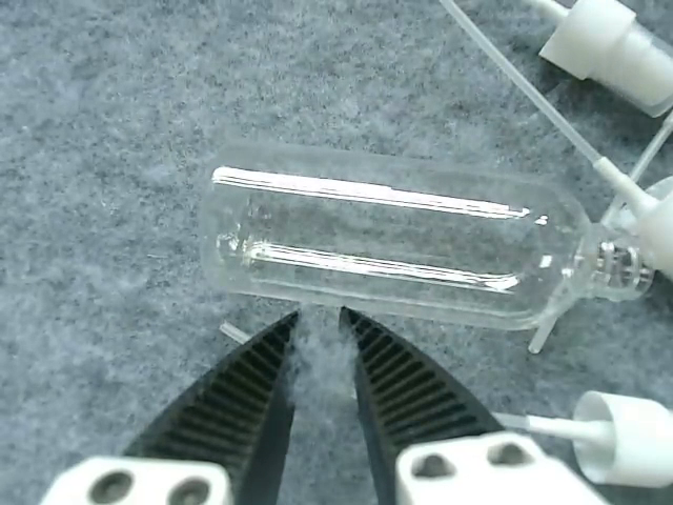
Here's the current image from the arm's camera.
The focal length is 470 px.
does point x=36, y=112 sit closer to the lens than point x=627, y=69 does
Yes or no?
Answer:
no
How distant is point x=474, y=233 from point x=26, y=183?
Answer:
14.7cm
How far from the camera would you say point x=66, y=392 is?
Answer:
14.5cm
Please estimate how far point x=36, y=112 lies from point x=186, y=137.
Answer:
5.4cm
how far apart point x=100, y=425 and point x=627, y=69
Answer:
18.6cm
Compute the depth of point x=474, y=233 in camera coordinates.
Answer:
14.5cm
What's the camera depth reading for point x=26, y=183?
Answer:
15.8cm
